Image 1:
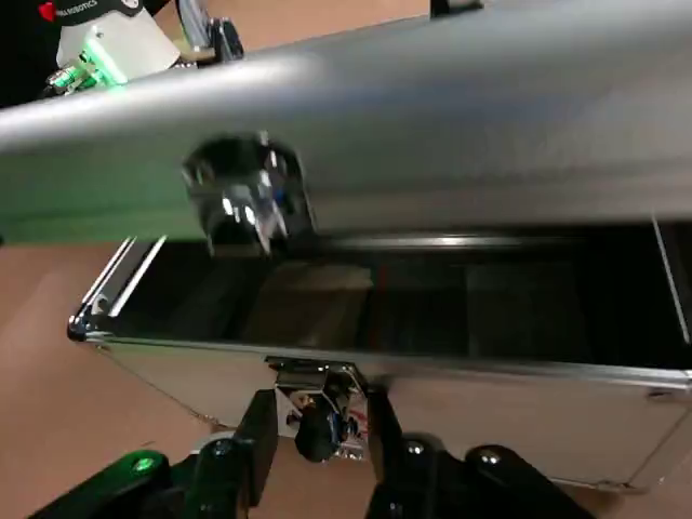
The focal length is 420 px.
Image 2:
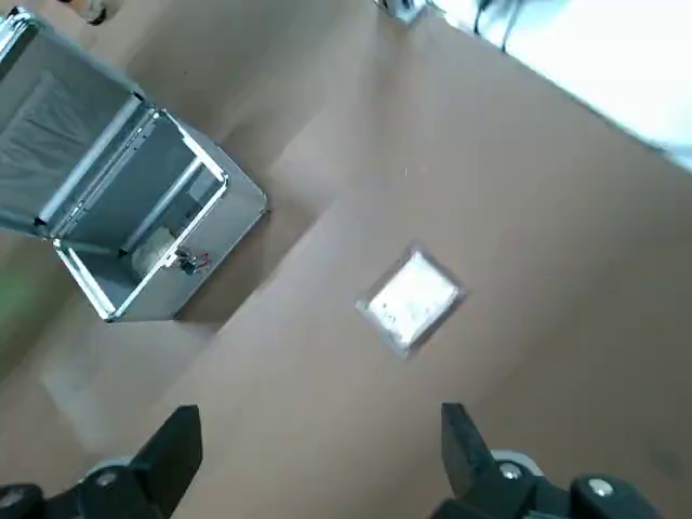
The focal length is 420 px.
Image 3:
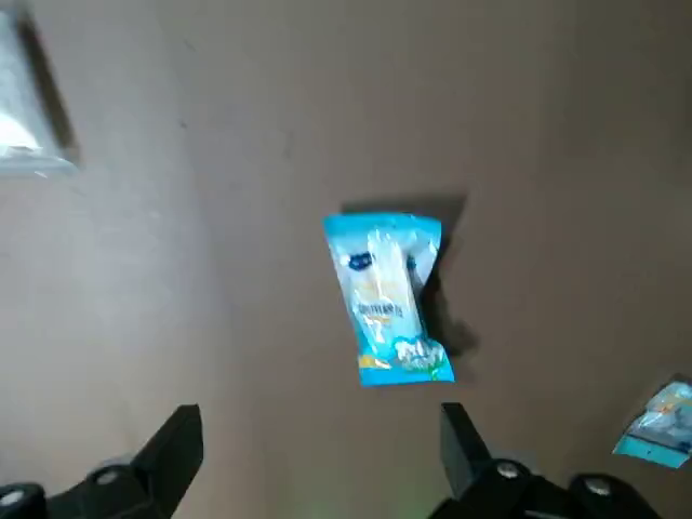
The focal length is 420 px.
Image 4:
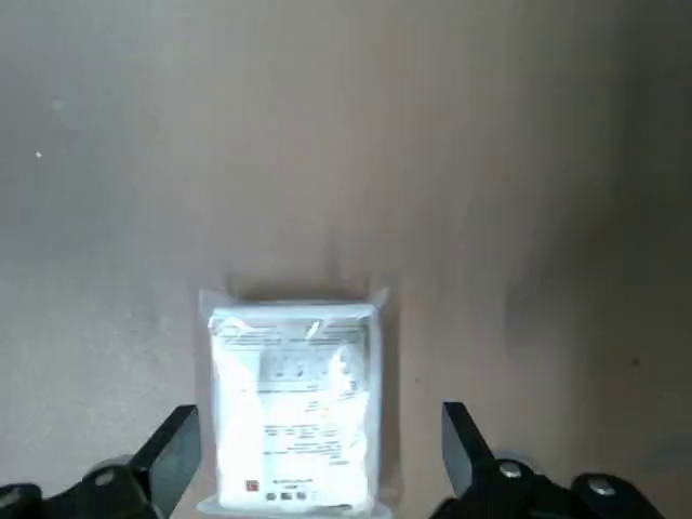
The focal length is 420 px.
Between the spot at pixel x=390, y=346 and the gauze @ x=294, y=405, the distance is five centimetres.
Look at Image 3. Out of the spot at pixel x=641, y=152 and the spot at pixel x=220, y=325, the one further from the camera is the spot at pixel x=220, y=325.
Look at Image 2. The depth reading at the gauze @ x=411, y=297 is fifty-four centimetres.
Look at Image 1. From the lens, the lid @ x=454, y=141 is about ten centimetres away.
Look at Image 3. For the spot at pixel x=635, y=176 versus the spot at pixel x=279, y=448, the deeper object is the spot at pixel x=279, y=448.
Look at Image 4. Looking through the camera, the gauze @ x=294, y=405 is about nineteen centimetres away.
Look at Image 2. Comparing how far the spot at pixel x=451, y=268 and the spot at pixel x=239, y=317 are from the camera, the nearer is the spot at pixel x=451, y=268.
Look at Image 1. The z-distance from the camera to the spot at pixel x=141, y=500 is ten centimetres.
